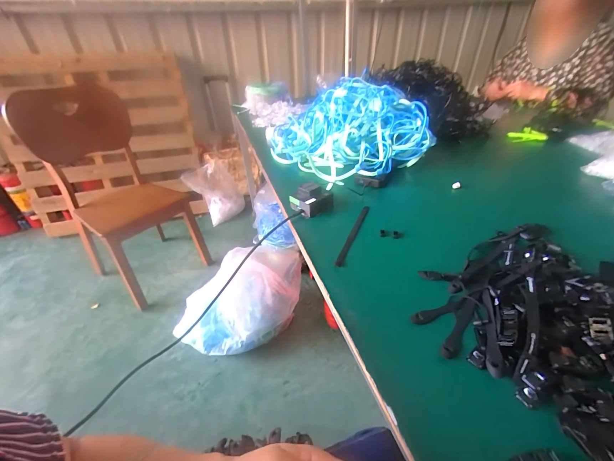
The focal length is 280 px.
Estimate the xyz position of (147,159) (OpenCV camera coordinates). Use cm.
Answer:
(-119.9, -53.3, 211.6)

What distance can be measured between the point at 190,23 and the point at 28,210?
5.913 ft

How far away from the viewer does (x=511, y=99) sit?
1.354 m

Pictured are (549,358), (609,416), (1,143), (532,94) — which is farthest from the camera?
(1,143)

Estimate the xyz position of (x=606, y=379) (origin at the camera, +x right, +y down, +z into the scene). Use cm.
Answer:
(33.3, 16.5, 31.3)

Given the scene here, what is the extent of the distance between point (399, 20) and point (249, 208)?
1.602 m

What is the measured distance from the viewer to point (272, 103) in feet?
4.913

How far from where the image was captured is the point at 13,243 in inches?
71.97

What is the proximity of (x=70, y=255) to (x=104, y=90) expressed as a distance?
40.67 inches

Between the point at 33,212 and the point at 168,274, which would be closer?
the point at 168,274

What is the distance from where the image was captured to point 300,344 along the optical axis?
1.166 metres

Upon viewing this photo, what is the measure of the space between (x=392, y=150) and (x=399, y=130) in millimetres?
63

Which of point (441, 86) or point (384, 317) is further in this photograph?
point (441, 86)

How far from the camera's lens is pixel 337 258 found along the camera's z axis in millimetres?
499

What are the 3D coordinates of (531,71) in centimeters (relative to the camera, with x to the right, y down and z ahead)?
(108.0, -76.3, 135.0)

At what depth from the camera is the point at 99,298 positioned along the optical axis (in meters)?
1.438

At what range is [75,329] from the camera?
132.2cm

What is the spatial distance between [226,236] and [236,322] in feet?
3.140

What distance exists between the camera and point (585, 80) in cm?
121.2

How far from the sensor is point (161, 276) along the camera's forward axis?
61.81 inches

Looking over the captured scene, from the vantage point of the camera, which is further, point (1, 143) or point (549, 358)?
point (1, 143)

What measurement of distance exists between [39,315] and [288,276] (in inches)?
48.85

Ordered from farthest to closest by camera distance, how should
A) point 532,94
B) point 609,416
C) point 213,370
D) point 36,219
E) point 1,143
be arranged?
point 36,219
point 1,143
point 532,94
point 213,370
point 609,416
